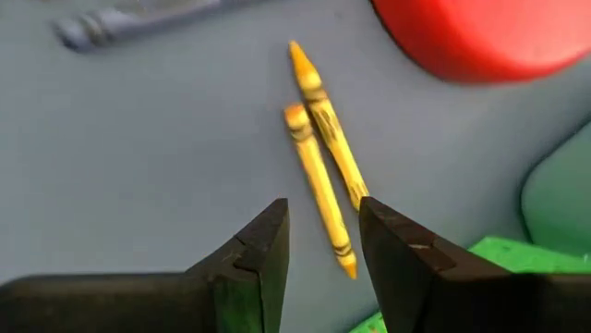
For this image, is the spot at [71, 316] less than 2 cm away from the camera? no
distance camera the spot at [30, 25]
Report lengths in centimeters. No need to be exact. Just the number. 9
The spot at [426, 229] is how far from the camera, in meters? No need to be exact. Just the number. 0.08
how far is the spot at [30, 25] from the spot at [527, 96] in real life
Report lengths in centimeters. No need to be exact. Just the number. 22
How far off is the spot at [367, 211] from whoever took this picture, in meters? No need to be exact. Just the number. 0.09
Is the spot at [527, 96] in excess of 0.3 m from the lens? no
